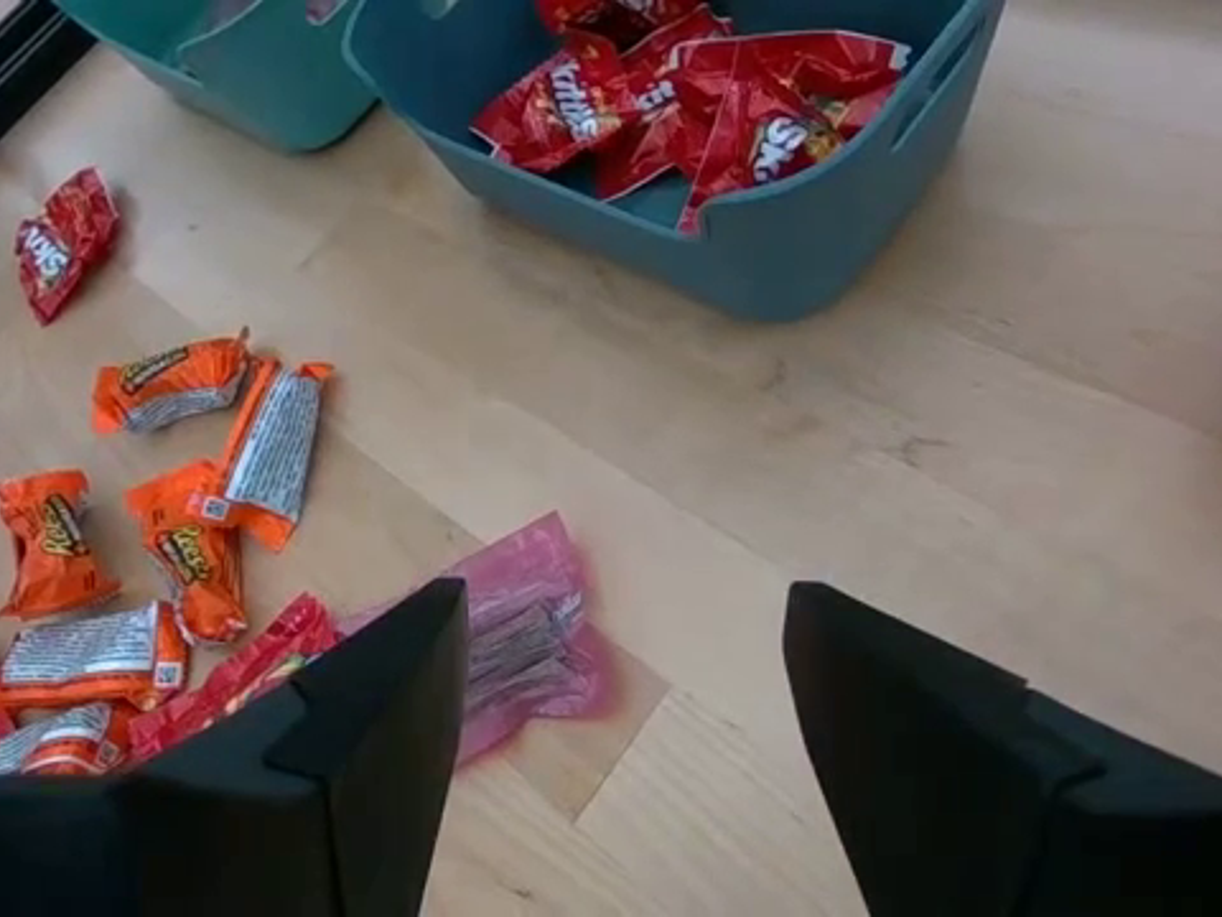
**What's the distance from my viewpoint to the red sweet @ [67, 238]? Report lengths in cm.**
Depth: 42 cm.

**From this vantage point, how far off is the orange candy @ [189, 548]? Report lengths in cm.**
It's 30 cm away.

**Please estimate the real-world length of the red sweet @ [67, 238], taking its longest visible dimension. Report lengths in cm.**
Around 6 cm long.

